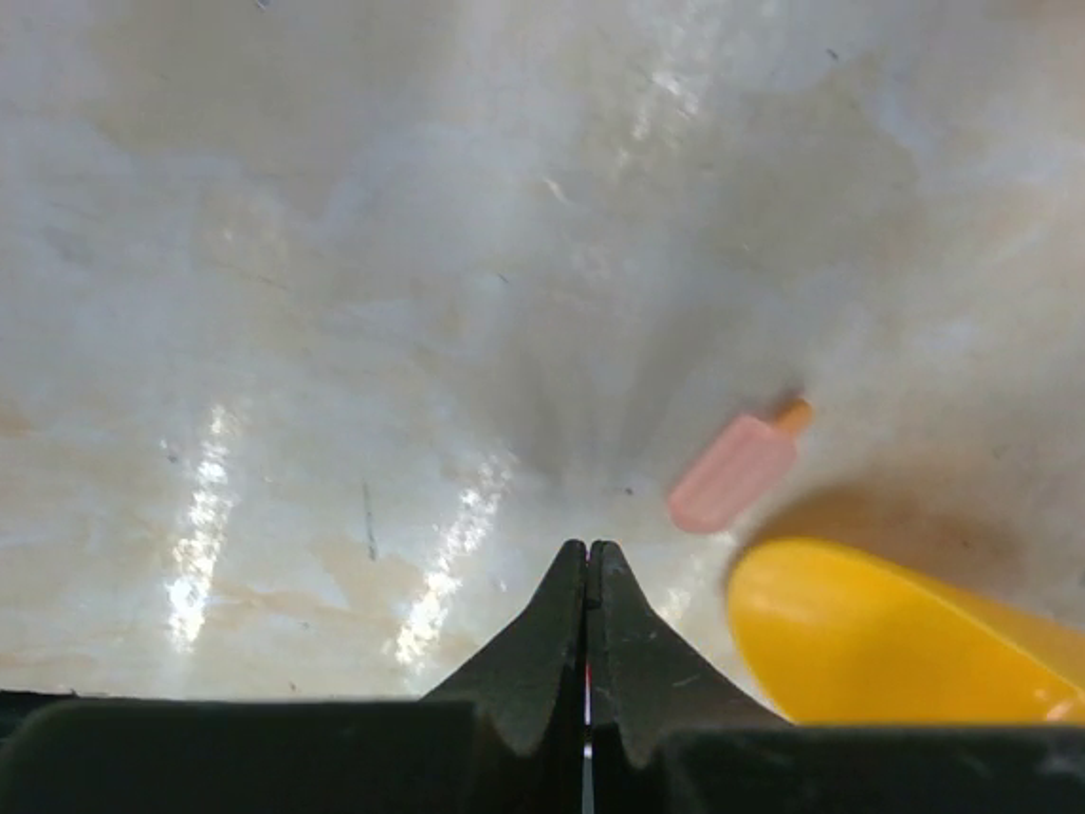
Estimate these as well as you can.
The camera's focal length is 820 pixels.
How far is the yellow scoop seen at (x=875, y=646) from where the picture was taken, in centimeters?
16.8cm
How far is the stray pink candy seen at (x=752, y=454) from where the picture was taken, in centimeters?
16.1cm
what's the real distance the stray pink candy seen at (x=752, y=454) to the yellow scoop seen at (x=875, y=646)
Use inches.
1.9in
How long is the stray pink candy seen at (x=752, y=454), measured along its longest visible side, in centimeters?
3.6cm
